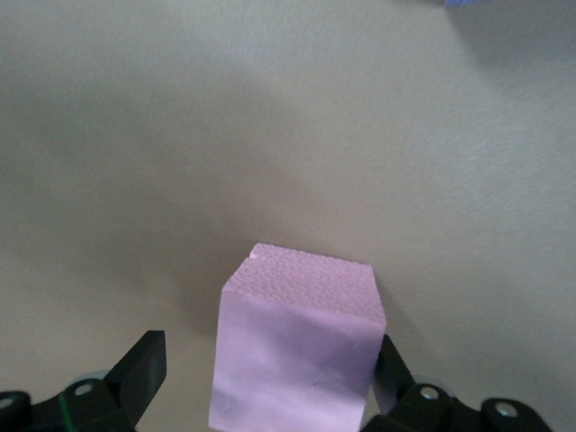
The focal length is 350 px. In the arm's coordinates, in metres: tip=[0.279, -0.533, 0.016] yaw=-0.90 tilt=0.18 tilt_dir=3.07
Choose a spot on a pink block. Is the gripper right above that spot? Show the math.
Pink block: pixel (302, 321)
Where the gripper would land: (268, 351)
Offset right in the image ≈ 0.020 m
Offset up in the image ≈ 0.034 m
Image right, in the arm's axes = (cos(yaw), sin(yaw)) = (cos(-0.90), sin(-0.90)) = (0.622, -0.783)
Image up, in the arm's axes = (-sin(yaw), cos(yaw)) = (0.783, 0.622)
Move = offset right · image right + offset up · image up = 0.020 · (0.622, -0.783) + 0.034 · (0.783, 0.622) = (0.039, 0.005) m
Goal = tip + move = (0.279, -0.533) + (0.039, 0.005) = (0.318, -0.528) m
Length of the move = √(0.039² + 0.005²) = 0.039 m
Lined up (within 0.02 m)? 0.039 ≥ 0.02, so no
